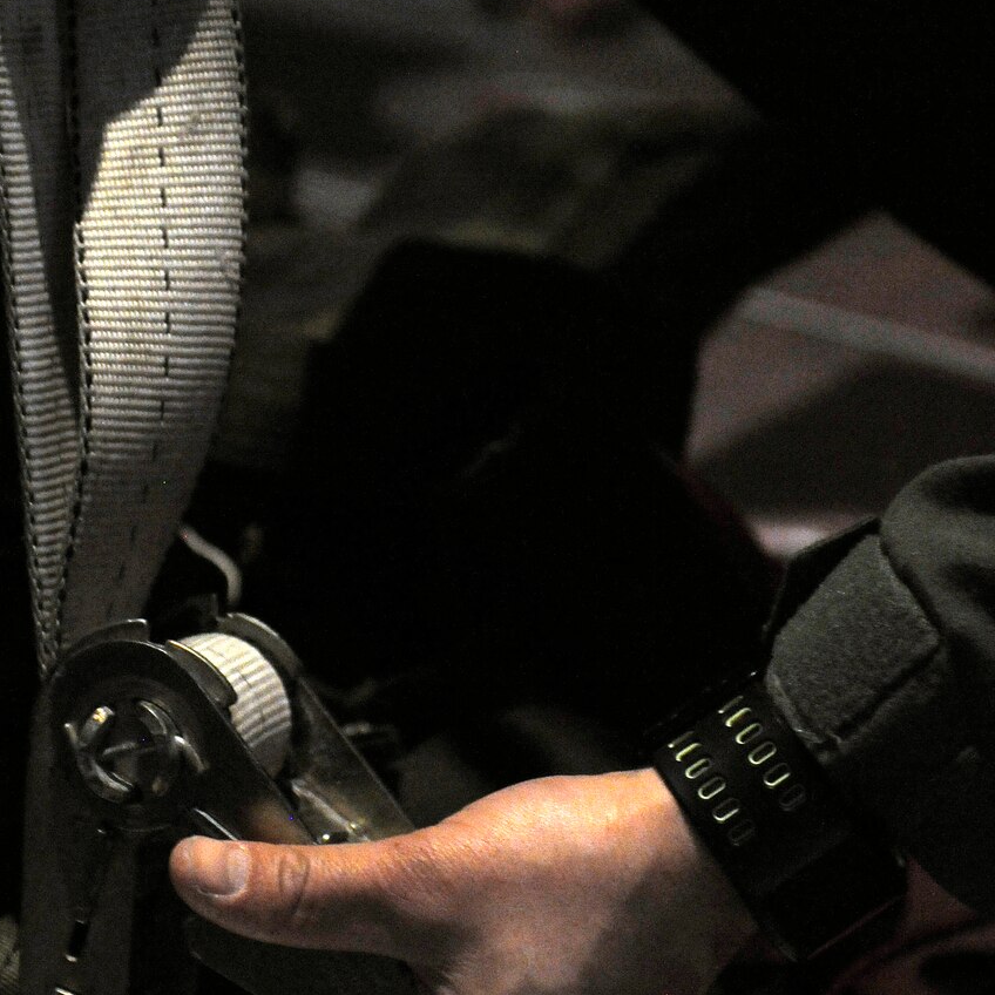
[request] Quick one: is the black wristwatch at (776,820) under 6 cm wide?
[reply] Yes.
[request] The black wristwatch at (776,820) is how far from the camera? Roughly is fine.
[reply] 98 cm.
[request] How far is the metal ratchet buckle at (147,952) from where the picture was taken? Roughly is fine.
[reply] 105 cm.
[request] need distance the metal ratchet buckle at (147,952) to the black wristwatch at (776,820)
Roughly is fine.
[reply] 18 cm.
